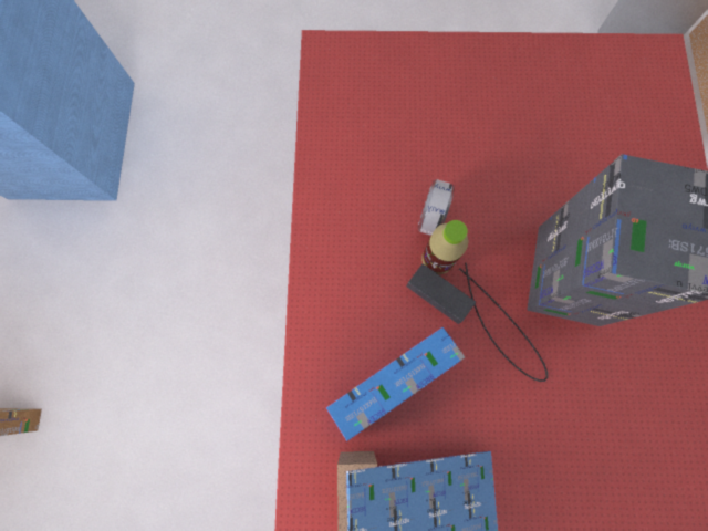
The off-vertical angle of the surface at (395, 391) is 90°.
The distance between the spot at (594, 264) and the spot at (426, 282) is 246 millimetres.
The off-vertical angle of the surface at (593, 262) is 0°.
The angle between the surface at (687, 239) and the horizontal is 0°.
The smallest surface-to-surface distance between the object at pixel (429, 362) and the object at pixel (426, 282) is 33 millimetres.
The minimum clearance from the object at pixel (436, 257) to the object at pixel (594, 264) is 124 millimetres.
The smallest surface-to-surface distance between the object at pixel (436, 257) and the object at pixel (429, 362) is 94 millimetres.
